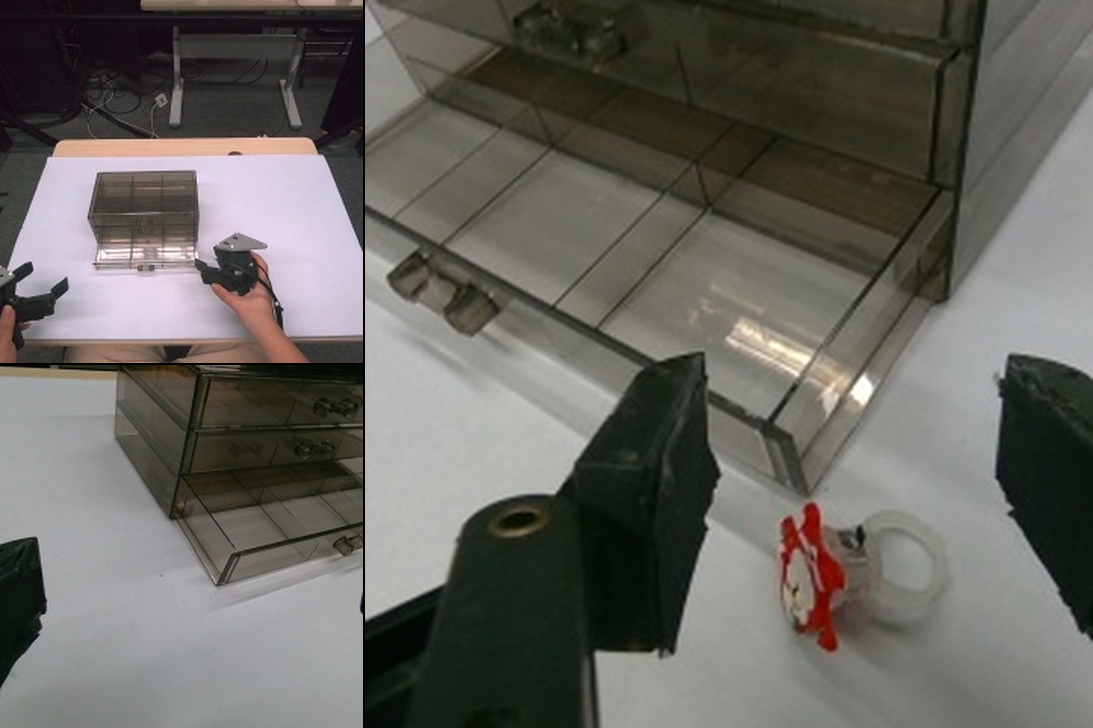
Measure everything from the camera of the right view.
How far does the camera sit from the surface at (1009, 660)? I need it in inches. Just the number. 4.8
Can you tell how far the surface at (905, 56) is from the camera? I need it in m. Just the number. 0.128
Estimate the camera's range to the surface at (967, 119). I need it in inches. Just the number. 5.1
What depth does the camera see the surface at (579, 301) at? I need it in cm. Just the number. 19.5
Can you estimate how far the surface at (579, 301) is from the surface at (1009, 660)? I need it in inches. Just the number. 5.6
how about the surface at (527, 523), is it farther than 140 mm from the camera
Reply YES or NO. NO
